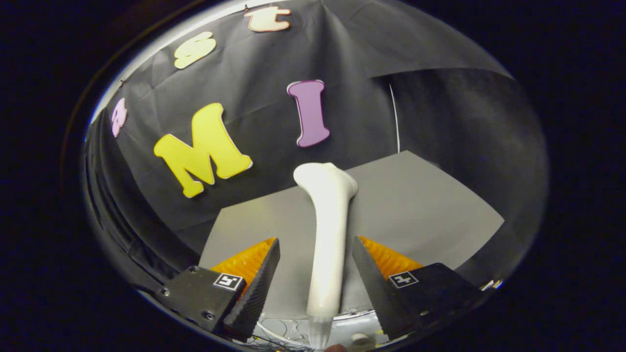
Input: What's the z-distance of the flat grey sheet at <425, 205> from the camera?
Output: 0.208 meters.
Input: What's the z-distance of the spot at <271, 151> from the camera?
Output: 0.588 meters.
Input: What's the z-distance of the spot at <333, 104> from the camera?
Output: 0.548 meters.
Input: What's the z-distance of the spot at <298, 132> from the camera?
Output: 0.587 meters.
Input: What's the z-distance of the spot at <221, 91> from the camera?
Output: 0.399 meters.
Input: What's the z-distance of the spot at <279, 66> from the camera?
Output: 0.421 meters.
